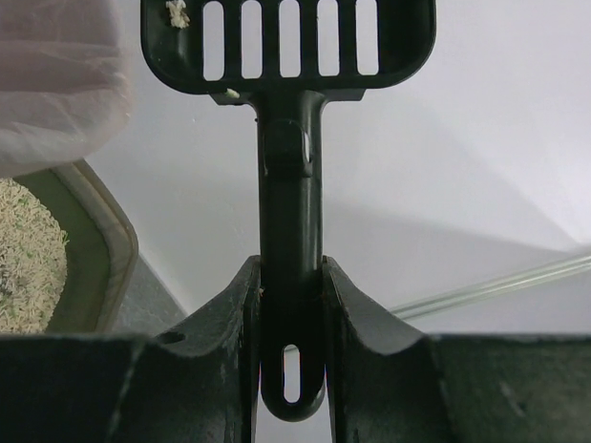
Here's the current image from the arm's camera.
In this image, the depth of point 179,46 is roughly 0.14 metres.
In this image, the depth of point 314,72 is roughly 0.13 metres.
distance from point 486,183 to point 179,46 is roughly 0.69 metres
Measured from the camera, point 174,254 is 0.73 metres away.
